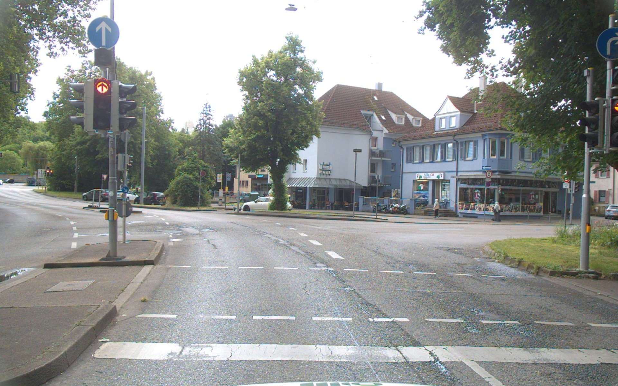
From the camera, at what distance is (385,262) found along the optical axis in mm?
11717

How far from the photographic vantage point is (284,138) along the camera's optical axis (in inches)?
1478

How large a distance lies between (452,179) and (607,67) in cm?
3570

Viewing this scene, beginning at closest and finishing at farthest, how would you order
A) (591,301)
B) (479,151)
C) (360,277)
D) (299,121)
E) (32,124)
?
(591,301) < (360,277) < (299,121) < (479,151) < (32,124)

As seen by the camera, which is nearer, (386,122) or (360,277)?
(360,277)

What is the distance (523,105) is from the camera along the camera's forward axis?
1440cm

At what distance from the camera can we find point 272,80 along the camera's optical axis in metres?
34.3

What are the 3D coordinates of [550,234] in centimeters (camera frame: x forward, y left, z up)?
(2394, -1090, -198)

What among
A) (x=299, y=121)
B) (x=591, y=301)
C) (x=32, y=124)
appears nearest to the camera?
(x=591, y=301)

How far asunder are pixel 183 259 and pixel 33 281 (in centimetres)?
330

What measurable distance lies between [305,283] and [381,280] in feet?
5.04

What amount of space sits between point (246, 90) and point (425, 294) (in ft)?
94.6

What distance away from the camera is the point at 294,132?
39.1m

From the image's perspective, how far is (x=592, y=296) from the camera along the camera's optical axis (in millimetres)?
8536

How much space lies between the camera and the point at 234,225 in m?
22.5

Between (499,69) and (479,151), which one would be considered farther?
(479,151)

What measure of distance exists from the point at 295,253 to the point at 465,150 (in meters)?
37.4

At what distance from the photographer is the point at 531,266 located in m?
11.5

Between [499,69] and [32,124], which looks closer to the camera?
[499,69]

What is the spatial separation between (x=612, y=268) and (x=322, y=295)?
22.1 ft

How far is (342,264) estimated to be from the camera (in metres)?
10.9

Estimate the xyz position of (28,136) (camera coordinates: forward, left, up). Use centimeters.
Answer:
(5262, 2892, 510)

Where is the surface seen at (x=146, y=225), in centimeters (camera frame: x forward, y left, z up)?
(2180, 703, -143)
